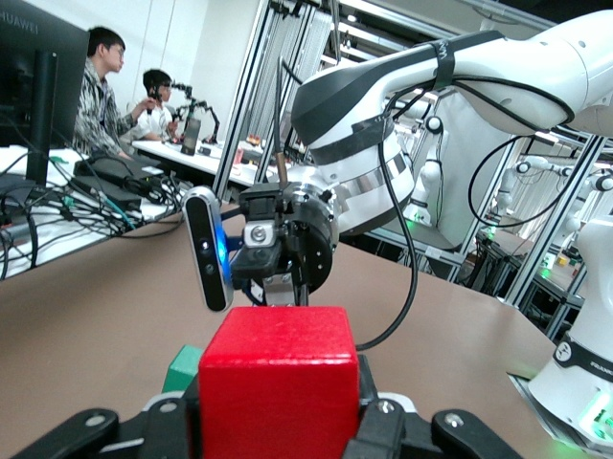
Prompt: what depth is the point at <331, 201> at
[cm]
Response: 39.6 cm

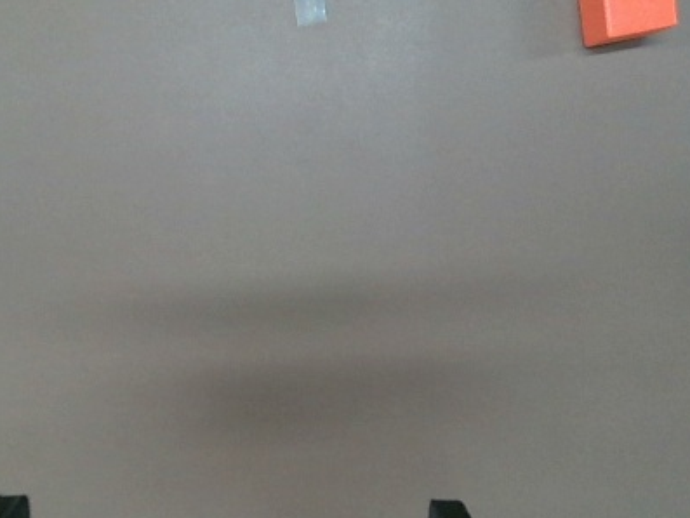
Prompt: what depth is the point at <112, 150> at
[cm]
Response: 55.4 cm

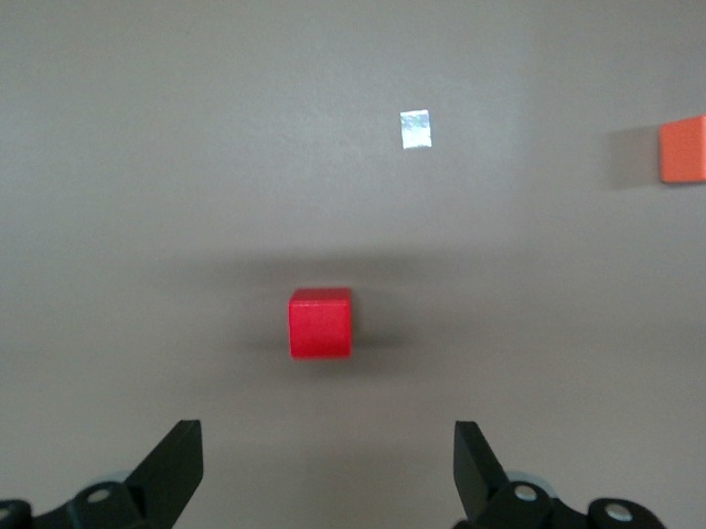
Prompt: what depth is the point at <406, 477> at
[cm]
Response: 41.7 cm

